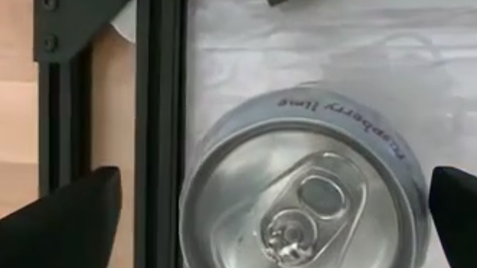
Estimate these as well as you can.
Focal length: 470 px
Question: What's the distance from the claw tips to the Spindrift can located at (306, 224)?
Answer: 1.5 cm.

